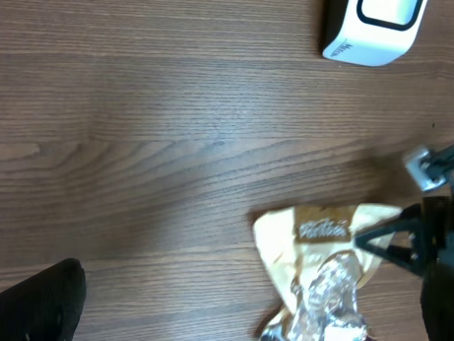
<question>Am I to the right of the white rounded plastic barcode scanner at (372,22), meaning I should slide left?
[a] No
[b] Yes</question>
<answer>a</answer>
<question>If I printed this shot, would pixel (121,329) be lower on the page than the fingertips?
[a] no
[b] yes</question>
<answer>b</answer>
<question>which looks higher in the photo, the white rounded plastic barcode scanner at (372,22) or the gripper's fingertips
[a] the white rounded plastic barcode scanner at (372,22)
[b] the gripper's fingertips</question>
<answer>a</answer>
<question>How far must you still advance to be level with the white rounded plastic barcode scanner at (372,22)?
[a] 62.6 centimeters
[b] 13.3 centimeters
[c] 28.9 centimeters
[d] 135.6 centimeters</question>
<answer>c</answer>
